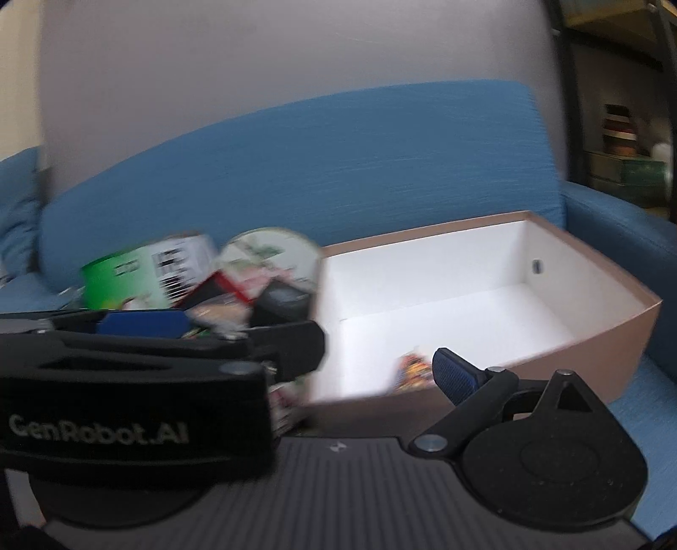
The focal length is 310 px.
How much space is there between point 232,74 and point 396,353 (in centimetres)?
49.8

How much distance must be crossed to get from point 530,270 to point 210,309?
1.334ft

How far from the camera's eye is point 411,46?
37.4cm

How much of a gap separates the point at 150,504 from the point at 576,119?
0.649 meters

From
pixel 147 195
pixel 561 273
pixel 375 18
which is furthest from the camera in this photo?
pixel 147 195

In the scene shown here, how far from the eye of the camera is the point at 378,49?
0.380m

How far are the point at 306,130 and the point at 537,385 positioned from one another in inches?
15.20

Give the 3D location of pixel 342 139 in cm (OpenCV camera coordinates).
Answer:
(0.0, -17.8, 37.0)

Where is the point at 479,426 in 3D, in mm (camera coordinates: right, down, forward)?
(32, 34, 62)

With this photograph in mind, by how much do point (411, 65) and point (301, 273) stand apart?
0.355 meters

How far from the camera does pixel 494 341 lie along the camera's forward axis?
311 mm

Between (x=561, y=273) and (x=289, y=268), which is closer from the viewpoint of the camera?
(x=561, y=273)

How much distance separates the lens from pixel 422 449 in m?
0.056

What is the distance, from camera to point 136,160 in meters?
0.428

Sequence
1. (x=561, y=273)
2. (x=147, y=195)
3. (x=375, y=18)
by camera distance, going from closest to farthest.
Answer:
(x=561, y=273)
(x=375, y=18)
(x=147, y=195)

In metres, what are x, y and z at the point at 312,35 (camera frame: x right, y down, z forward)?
(-0.047, -0.382, 0.379)

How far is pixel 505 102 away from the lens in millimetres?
337

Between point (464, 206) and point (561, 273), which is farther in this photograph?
point (464, 206)

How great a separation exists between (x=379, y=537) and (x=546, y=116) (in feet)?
1.957

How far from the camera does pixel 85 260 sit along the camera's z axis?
1.561 feet

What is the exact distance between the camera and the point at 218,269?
42.6cm

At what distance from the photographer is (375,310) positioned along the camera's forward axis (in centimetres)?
39.8
